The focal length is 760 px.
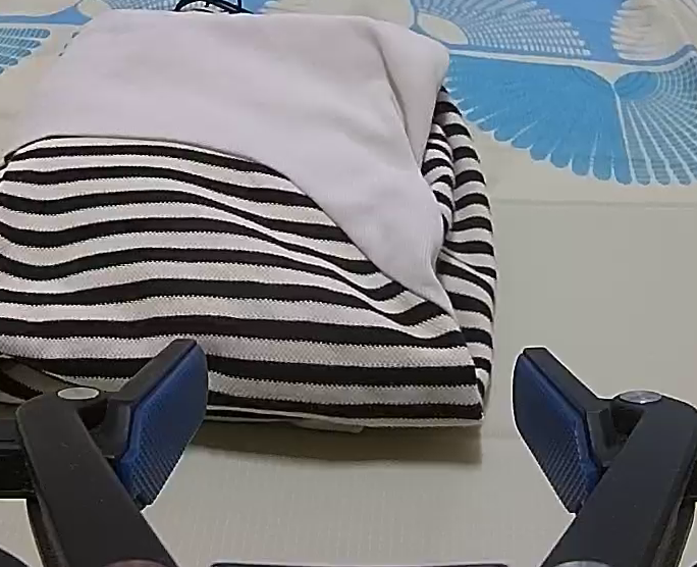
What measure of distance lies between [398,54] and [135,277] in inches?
7.56

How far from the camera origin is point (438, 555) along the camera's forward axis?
11.10 inches

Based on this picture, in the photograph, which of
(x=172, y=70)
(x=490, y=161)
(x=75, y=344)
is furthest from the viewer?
(x=490, y=161)

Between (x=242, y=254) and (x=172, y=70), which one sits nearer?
(x=242, y=254)

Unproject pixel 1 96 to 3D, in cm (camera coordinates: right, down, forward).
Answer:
(-25.6, -13.0, 50.7)

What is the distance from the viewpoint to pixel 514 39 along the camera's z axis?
1.911 feet

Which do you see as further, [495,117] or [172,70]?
[495,117]

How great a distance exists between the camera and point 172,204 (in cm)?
31.4

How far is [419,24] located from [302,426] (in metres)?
0.39

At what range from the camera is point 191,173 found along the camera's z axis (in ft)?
1.08

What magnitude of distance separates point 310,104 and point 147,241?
11.9 cm

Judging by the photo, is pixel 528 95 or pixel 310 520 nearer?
pixel 310 520

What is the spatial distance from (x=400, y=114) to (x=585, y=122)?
181 mm

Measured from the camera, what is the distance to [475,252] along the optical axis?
1.234 ft

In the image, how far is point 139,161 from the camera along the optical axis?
1.082ft

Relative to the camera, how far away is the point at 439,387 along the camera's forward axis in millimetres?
287

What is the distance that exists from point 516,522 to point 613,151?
27.8 centimetres

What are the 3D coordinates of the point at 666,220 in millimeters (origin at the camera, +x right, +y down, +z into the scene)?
(188, -33, 424)

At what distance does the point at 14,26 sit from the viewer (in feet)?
1.91

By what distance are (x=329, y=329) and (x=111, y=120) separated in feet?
0.51

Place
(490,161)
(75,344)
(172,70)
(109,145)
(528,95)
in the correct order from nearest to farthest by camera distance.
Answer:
(75,344)
(109,145)
(172,70)
(490,161)
(528,95)

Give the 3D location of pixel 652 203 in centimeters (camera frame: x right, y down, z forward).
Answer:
(18.3, -4.5, 43.4)

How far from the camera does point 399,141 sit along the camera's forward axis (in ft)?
1.20
